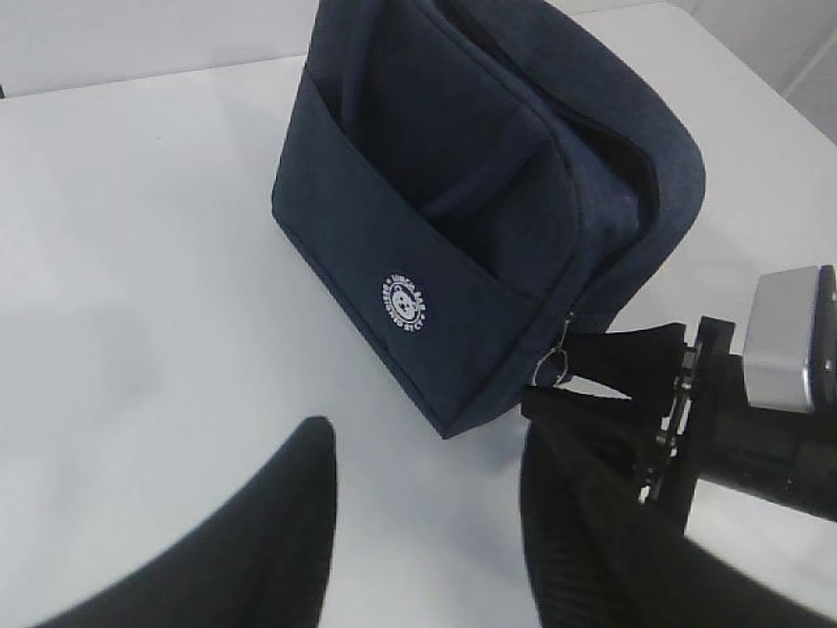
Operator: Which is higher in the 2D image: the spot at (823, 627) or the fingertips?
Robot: the fingertips
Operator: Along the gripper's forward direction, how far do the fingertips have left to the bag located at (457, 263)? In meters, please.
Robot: 0.20 meters
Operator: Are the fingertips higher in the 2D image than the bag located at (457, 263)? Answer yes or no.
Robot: no
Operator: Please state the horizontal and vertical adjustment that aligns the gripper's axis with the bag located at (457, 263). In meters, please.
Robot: right 0.02 meters, down 0.03 meters
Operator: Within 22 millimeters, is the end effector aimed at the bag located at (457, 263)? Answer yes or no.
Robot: no
